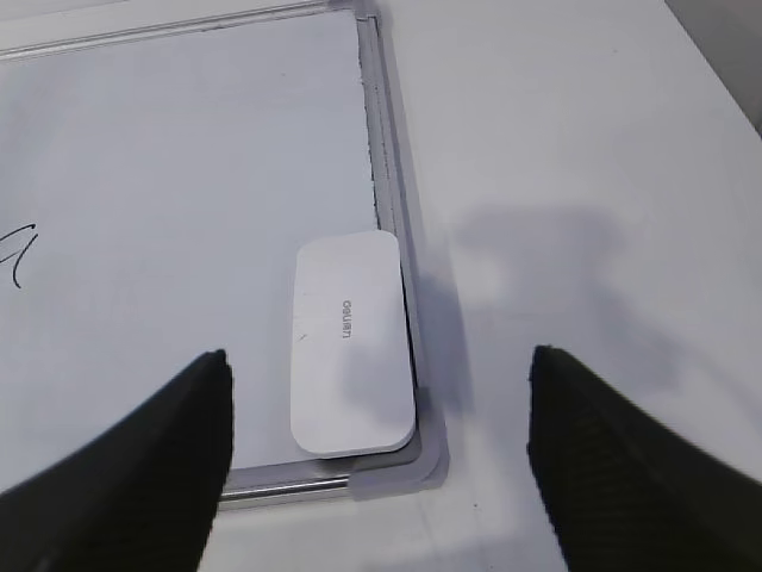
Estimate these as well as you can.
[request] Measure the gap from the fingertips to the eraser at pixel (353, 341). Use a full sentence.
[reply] The gap from the gripper tips to the eraser at pixel (353, 341) is around 0.182 m.
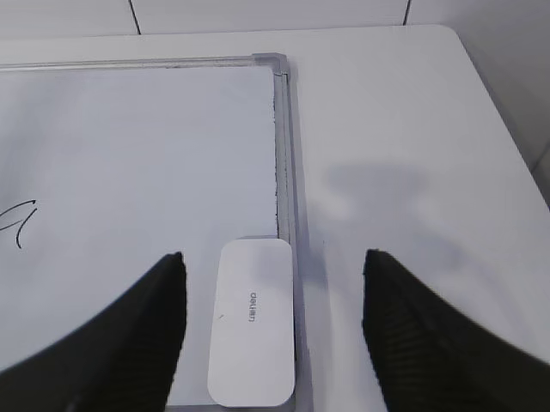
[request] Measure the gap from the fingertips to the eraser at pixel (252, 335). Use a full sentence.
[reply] The gap from the gripper tips to the eraser at pixel (252, 335) is around 0.205 m.
